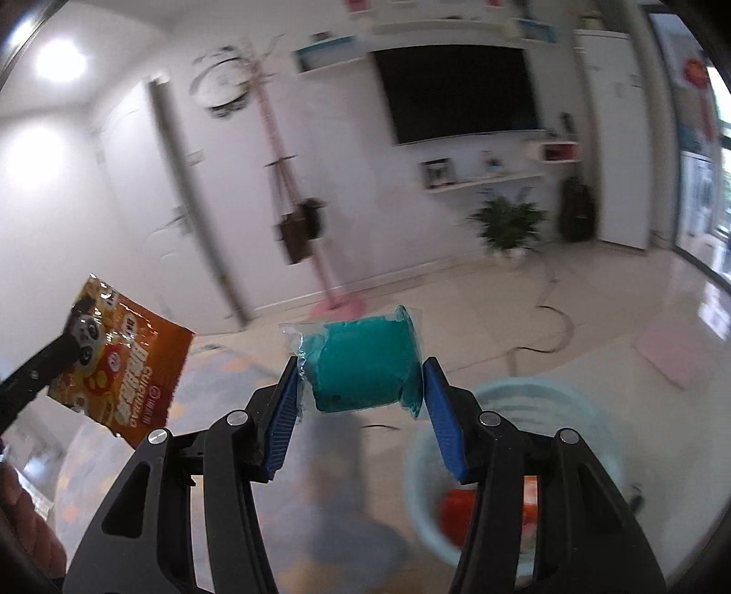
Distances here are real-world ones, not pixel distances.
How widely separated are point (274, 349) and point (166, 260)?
3.320 ft

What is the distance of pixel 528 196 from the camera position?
1.613 metres

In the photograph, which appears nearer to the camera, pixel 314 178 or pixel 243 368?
pixel 243 368

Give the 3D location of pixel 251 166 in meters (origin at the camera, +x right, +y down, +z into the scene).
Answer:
(-0.672, -0.779, 1.438)

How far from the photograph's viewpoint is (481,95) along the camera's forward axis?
1.227 m

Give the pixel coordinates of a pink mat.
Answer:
(676, 356)

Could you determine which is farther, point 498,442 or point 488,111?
point 488,111

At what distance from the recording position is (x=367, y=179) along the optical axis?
1.550 meters

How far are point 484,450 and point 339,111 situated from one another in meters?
1.679

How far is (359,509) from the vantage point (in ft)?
0.759

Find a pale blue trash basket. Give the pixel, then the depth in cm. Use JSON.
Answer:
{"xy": [589, 411], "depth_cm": 24.1}

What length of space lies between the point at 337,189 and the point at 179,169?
3.446ft

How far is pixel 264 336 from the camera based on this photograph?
5.729 ft

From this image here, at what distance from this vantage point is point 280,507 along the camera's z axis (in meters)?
0.201

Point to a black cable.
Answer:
[542,351]

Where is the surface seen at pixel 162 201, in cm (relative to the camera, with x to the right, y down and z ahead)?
(-128.1, -61.4, 136.4)

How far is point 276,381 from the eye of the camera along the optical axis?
1.144ft

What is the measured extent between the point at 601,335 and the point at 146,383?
152.5cm

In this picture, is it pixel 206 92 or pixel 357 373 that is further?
pixel 206 92

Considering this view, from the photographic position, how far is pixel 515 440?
0.204 ft
